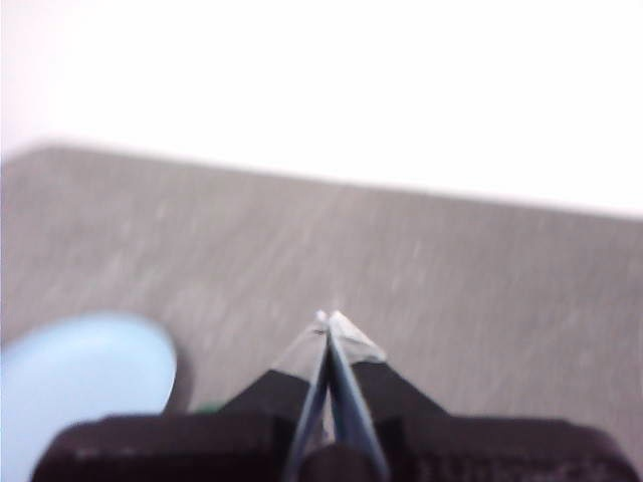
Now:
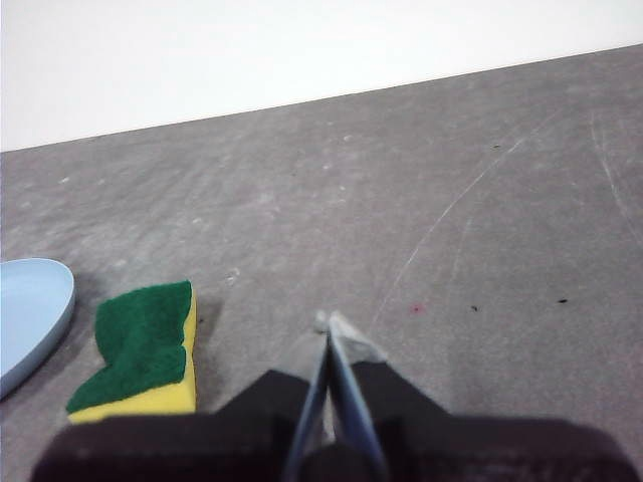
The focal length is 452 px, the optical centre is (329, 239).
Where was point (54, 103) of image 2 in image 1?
[162, 127]
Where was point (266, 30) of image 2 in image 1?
[367, 119]
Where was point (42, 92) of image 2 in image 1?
[154, 115]
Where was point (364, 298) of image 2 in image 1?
hidden
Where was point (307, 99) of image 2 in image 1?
[387, 184]
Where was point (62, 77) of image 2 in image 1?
[175, 108]
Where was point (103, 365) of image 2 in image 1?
hidden
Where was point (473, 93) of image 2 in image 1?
[542, 232]
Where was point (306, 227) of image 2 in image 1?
hidden
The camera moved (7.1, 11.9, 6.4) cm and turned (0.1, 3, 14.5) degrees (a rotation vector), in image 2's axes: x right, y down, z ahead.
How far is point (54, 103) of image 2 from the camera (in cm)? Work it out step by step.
Match in image 1: (162, 127)
Lens distortion: small
With the camera's turn undone = (162, 127) rotated by (-0.1, -3, -14.5) degrees = (111, 175)
Parallax in y = 175 − 103 = 72 px
Pixels from centre = 175 − 239 = -64 px
Depth = (focal length × move down − pixels from centre × move ahead) / parallax = (452 × 11.9 − (-64) × 6.4) / 72 = (5378.8 − (-409.6)) / 72 = 5788.4 / 72 = 80.4 cm
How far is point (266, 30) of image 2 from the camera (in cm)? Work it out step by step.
Match in image 1: (367, 119)
Lens distortion: small
With the camera's turn undone = (367, 119) rotated by (-0.1, -3, -14.5) degrees = (312, 117)
Parallax in y = 117 − 30 = 87 px
Pixels from centre = 117 − 239 = -122 px
Depth = (focal length × move down − pixels from centre × move ahead) / parallax = (452 × 11.9 − (-122) × 6.4) / 87 = (5378.8 − (-780.8)) / 87 = 6159.6 / 87 = 70.8 cm
